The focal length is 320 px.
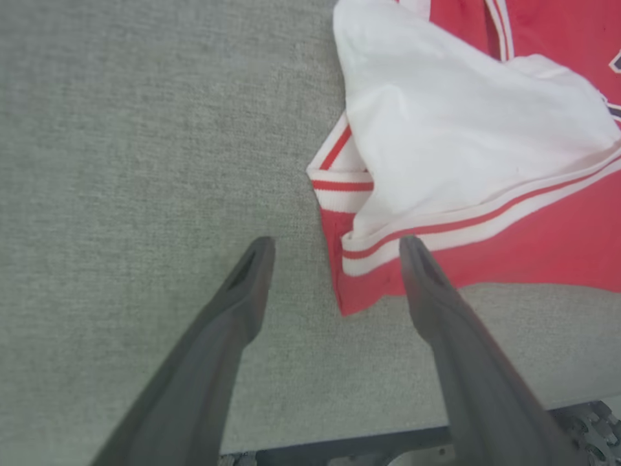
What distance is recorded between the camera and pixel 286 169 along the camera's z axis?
0.13 metres

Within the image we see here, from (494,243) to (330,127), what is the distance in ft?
0.30

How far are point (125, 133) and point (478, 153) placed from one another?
0.472 ft

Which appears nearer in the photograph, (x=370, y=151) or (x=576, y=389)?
(x=370, y=151)

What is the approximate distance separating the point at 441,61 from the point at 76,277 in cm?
16.8

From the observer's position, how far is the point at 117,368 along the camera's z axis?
0.434ft

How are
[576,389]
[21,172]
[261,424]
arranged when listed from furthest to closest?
[576,389]
[261,424]
[21,172]

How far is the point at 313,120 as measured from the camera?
0.13 metres

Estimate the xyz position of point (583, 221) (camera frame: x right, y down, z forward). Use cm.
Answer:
(14.3, -0.6, 14.8)

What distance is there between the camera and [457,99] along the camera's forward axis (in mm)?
131

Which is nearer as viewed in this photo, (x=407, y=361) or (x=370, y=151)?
(x=370, y=151)

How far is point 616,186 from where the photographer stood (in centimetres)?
15.1

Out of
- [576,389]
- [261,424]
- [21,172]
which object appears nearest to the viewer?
[21,172]

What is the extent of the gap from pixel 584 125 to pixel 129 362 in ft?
0.76

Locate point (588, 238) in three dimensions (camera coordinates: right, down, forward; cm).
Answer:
(15.0, 0.3, 15.2)

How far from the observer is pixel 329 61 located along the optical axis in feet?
0.44

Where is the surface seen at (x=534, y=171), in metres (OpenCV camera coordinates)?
(0.108, -0.030, 0.140)

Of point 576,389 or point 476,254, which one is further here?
point 576,389

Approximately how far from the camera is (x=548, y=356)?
175 millimetres

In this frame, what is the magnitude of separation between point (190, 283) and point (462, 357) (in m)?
0.10

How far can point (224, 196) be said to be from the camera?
130 millimetres

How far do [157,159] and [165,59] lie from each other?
1.53 inches

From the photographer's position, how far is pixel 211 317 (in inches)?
3.05
